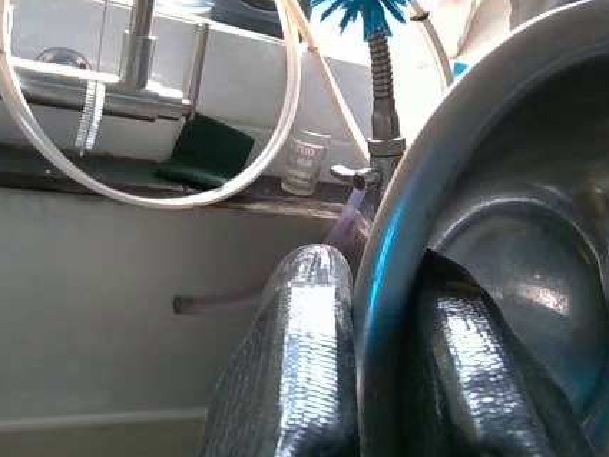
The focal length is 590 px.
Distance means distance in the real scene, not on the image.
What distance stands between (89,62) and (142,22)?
6.0cm

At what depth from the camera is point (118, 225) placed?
46.4cm

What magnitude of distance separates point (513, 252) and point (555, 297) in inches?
0.70

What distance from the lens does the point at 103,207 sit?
0.453m

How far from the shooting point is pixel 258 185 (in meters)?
0.521

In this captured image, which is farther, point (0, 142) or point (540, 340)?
point (0, 142)

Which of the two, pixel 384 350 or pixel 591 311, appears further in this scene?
pixel 591 311

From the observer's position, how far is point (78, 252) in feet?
1.514

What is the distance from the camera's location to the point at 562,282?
0.489ft

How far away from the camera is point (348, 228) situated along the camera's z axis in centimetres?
52.7

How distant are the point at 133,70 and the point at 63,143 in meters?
0.076

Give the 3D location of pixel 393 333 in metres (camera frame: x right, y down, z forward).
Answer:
(0.012, 0.014, 0.077)

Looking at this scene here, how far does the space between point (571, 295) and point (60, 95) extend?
1.260ft

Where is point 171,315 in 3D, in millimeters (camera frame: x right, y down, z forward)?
(-118, 78, 515)

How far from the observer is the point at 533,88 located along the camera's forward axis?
0.283ft

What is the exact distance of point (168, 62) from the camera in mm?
456

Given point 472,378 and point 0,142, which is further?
point 0,142

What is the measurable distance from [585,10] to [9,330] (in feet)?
1.594

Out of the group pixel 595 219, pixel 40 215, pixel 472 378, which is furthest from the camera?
pixel 40 215

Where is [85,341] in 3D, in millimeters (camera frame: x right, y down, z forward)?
(-187, 97, 495)

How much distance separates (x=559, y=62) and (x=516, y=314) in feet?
0.258

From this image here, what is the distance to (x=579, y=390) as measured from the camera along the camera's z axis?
0.148 metres

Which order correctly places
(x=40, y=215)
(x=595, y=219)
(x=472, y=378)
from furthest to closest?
(x=40, y=215) > (x=595, y=219) > (x=472, y=378)
